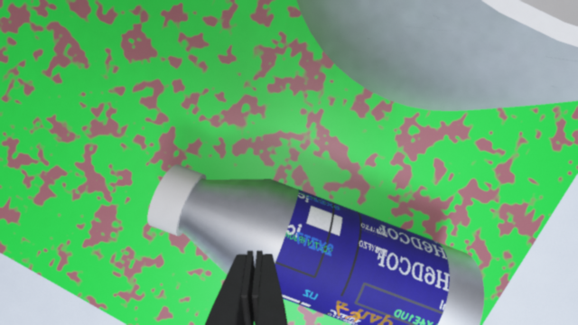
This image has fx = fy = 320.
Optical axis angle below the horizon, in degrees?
87
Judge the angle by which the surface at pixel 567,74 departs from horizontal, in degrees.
89
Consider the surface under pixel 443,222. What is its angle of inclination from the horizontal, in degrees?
0
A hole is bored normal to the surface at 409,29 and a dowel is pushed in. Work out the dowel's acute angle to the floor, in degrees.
2
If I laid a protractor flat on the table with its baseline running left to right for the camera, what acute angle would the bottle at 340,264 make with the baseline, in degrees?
21
